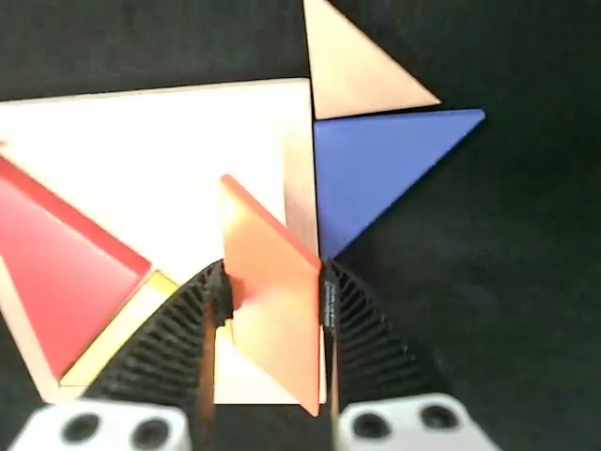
How much distance separates the camera from pixel (x=206, y=92)?
=> Estimated at 12.7 cm.
Depth to the tan triangle at (x=356, y=70), please.
=> I'd estimate 11.6 cm.
how far away is the dark blue triangle at (x=376, y=165) from the camera in this shot
=> Close to 12.6 cm.
I'd like the distance from the camera to pixel (x=214, y=184).
=> Roughly 14.0 cm.
